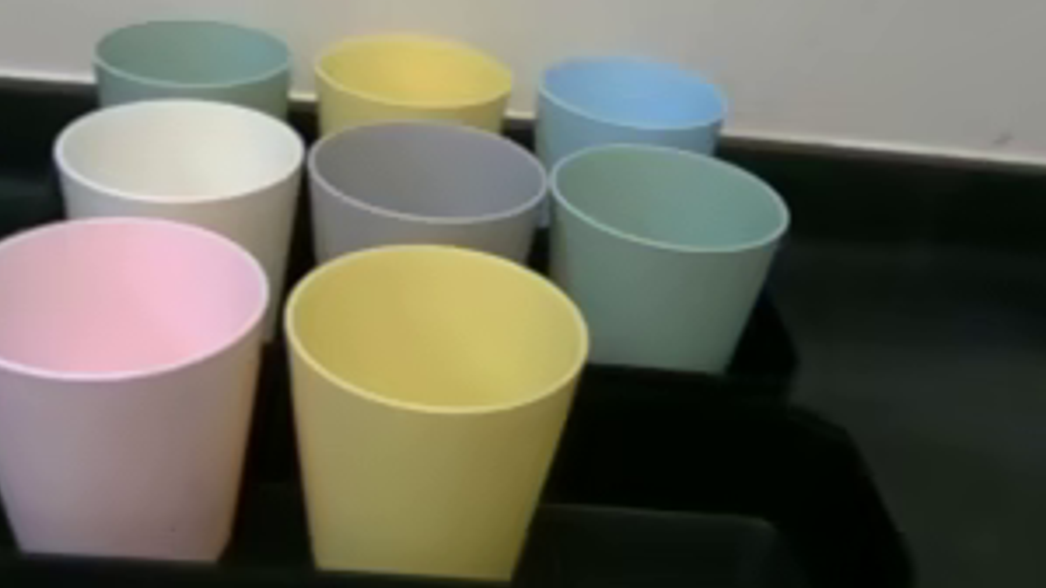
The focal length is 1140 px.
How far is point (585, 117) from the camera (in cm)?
42.4
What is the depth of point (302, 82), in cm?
50.2
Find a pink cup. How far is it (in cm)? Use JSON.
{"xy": [103, 306], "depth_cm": 30.9}
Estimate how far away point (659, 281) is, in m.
0.347
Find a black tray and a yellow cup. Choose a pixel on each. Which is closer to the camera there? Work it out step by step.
Black tray: pixel (732, 533), depth: about 35.8 cm
Yellow cup: pixel (435, 337), depth: about 32.0 cm
Depths: 32.0 < 35.8
Closer to the camera: yellow cup
